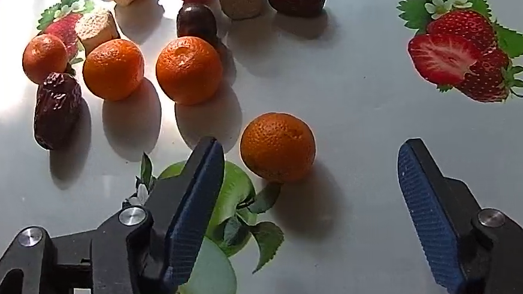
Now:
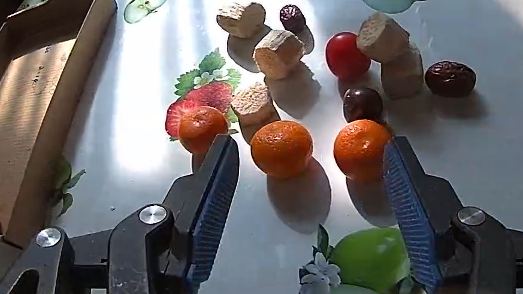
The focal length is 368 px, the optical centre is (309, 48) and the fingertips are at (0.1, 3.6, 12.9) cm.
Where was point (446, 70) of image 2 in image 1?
out of view
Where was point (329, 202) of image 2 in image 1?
[158, 129]
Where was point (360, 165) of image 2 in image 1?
[176, 84]
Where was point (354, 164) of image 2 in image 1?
[173, 83]
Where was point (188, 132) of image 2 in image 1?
[29, 60]
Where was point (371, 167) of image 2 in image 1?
[189, 87]
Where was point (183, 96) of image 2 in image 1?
[42, 30]
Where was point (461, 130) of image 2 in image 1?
[305, 52]
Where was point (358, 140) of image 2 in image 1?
[176, 56]
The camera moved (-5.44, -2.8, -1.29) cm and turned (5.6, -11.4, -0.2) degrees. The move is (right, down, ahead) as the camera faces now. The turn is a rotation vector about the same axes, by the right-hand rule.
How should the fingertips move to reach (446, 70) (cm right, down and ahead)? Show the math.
Same point in image 1: out of view, so can't triangulate
Estimated depth ~ 21.4 cm
Right of the camera ~ 8.4 cm
Down from the camera ~ 1.3 cm
Offset = (right, down, depth) - fingertips = (8.4, 1.3, 21.4) - (0.1, 3.6, 12.9) = (8.3, -2.3, 8.5) cm
Between the fingers? no
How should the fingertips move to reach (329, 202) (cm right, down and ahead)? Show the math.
Same point in image 1: (158, 129)
Lens distortion: too large to triangulate
Estimated depth ~ 19.4 cm
Right of the camera ~ 1.1 cm
Down from the camera ~ 8.6 cm
Offset = (right, down, depth) - fingertips = (1.1, 8.6, 19.4) - (0.1, 3.6, 12.9) = (1.0, 5.0, 6.5) cm
Between the fingers? no
